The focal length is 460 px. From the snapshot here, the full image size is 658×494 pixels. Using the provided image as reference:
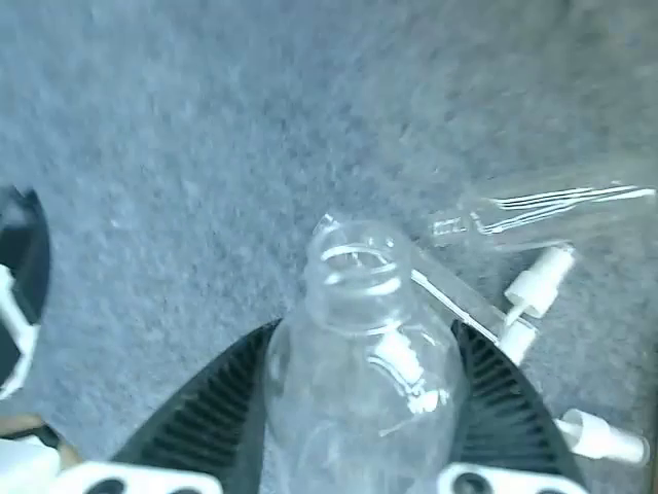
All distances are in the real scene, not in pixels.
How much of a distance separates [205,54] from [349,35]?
0.089 metres

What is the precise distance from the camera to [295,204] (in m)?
0.280

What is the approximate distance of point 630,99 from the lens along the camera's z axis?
11.00 inches

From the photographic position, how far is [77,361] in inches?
10.87

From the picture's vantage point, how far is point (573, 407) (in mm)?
270

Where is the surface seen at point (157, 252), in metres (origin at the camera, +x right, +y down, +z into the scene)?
(-0.111, 0.003, 0.280)

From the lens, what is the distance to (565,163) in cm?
27.8

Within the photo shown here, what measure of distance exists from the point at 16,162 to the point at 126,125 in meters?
0.072

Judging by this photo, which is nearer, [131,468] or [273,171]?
[131,468]

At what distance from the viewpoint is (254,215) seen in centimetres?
28.1

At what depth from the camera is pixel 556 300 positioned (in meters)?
0.273

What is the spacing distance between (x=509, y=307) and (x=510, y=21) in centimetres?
17.3

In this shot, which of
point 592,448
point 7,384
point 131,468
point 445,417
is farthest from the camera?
point 592,448

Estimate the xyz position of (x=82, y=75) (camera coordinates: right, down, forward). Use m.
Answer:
(-0.160, -0.106, 0.287)

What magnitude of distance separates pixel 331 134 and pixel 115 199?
137mm

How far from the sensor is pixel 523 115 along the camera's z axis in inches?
11.05

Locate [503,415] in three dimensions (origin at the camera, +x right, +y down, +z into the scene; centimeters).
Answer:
(3.2, 3.3, 9.2)

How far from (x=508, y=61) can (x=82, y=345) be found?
1.007 feet

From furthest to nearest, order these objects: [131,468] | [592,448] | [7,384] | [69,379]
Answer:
[69,379]
[592,448]
[7,384]
[131,468]

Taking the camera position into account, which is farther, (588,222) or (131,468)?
(588,222)

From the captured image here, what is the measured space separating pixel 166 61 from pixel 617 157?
28.0cm

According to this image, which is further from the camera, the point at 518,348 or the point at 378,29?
the point at 378,29

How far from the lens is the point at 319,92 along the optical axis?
28.4 centimetres
